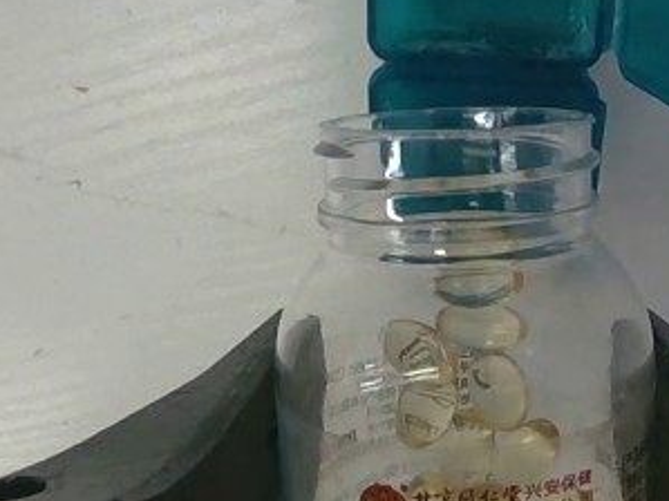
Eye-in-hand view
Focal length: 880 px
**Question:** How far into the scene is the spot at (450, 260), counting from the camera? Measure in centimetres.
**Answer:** around 10.2 cm

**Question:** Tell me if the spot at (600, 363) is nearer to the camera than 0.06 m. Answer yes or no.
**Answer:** no

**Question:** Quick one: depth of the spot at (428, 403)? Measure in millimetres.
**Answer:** around 98 mm

